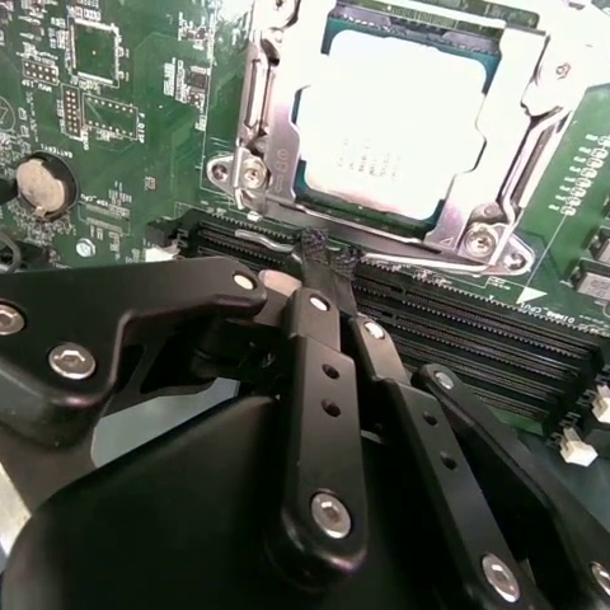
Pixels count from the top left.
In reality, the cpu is 48mm wide.
